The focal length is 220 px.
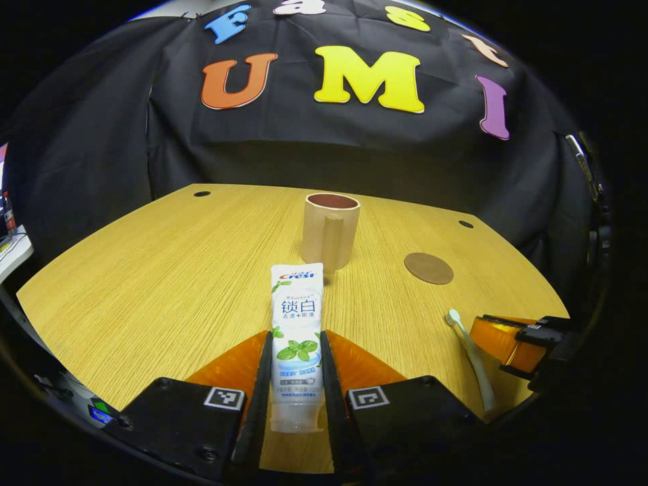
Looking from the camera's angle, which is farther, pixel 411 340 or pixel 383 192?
pixel 383 192

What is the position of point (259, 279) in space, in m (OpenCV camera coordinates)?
(-0.081, 0.052, 0.260)

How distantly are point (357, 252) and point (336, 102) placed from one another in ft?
1.697

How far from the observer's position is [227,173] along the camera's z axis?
63.2 centimetres

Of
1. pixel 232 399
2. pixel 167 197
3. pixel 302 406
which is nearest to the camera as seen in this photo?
pixel 232 399

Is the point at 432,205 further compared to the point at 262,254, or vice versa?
the point at 432,205

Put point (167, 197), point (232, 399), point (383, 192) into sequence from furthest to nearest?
1. point (383, 192)
2. point (167, 197)
3. point (232, 399)

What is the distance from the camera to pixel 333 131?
0.558m

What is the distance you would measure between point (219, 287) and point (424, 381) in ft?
0.780

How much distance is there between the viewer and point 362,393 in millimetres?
67

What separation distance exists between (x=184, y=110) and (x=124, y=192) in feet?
1.321

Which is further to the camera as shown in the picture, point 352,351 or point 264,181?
point 264,181

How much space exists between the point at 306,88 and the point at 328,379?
73.9 centimetres

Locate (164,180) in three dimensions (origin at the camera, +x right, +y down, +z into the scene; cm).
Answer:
(-59.8, -28.1, 62.4)

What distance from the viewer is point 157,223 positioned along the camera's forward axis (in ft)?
1.158

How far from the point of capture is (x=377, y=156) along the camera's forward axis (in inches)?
23.01

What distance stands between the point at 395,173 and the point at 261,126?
442mm

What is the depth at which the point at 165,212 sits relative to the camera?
406mm

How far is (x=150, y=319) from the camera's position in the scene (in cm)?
16.2

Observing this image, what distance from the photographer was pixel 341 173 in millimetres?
622

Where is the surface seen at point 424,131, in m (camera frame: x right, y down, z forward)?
(0.318, -0.384, 0.525)

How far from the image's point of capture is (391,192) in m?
0.641

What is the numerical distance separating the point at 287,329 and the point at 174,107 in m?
0.888
